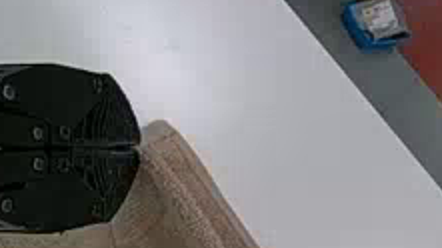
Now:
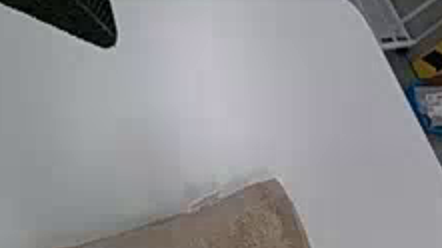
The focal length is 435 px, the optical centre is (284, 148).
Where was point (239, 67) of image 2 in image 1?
[100, 12]
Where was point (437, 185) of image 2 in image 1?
[334, 80]
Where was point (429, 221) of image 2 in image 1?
[330, 114]
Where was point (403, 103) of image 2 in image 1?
[286, 12]
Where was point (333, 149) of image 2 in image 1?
[216, 69]
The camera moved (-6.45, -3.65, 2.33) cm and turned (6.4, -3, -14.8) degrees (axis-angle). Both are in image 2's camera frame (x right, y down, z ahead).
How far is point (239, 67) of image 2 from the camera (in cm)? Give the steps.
Match in image 1: (100, 12)
Lens distortion: small
Corrected for the turn = (100, 12) rotated by (-6.4, 3, 14.8) degrees = (164, 28)
Disparity in x = 164 − 239 = -75 px
Pixels from centre = 164 − 284 = -120 px
Depth = (focal length × move right − pixels from centre × move ahead) / disparity = (435 × (-6.45) − (-120) × 2.33) / (-75) = (-2805.75 − (-279.6)) / (-75) = -2526.15 / (-75) = 33.7 cm
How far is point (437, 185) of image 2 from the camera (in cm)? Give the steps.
Match in image 1: (334, 80)
Lens distortion: small
Corrected for the turn = (334, 80) rotated by (-6.4, 3, 14.8) degrees = (366, 146)
Disparity in x = 366 − 437 = -71 px
Pixels from centre = 366 − 284 = 82 px
Depth = (focal length × move right − pixels from centre × move ahead) / disparity = (435 × (-6.45) − 82 × 2.33) / (-71) = (-2805.75 − 191.06) / (-71) = -2996.81 / (-71) = 42.2 cm
